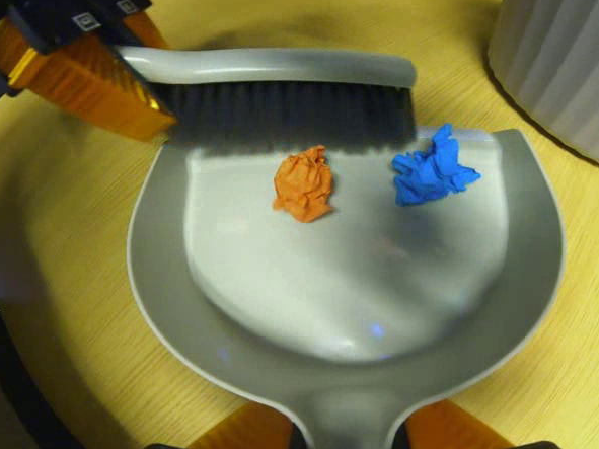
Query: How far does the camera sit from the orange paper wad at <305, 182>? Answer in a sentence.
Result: The depth is 18.2cm.
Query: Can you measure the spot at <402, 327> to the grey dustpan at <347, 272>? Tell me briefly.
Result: About 4.6cm.
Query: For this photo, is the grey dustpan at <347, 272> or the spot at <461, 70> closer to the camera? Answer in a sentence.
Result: That's the grey dustpan at <347, 272>.
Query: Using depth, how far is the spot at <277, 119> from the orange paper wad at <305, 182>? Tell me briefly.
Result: Around 4.5cm.
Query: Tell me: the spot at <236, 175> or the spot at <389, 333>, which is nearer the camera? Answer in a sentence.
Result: It looks like the spot at <389, 333> is nearer.
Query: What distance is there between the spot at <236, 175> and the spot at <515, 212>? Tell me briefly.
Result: Looks like 17.5cm.
